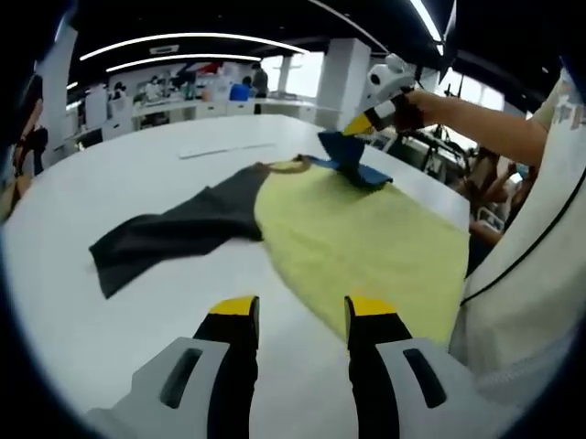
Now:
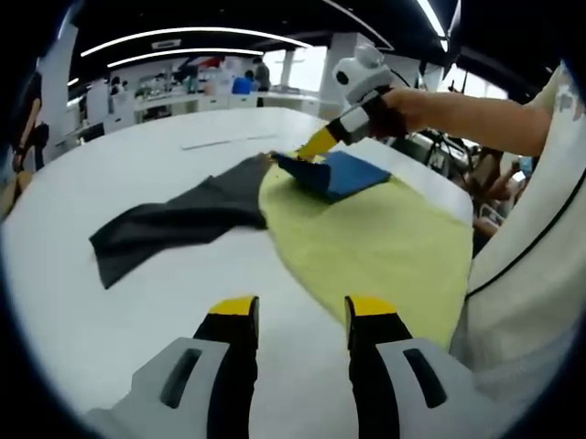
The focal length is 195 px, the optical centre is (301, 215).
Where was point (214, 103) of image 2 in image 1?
[212, 110]
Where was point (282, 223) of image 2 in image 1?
[278, 233]
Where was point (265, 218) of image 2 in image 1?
[261, 229]
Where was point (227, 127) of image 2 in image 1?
[224, 135]
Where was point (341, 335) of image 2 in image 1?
[337, 343]
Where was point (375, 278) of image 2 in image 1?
[371, 287]
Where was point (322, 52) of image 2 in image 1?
[319, 58]
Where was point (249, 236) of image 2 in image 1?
[244, 247]
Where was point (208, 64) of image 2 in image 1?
[206, 70]
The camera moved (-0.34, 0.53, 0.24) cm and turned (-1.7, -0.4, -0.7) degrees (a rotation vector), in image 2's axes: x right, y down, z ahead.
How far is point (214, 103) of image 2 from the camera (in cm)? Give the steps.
In image 1: (212, 110)
Lens distortion: too large to triangulate
Depth by eye ≈ 184.7 cm
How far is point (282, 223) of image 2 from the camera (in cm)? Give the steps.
In image 1: (278, 233)
Lens distortion: small
With the camera's turn undone = (278, 233) rotated by (1.7, 0.4, 0.7) degrees = (279, 227)
Shift in y = 227 - 223 = 4 px, too small to triangulate
Depth by eye ≈ 23.4 cm
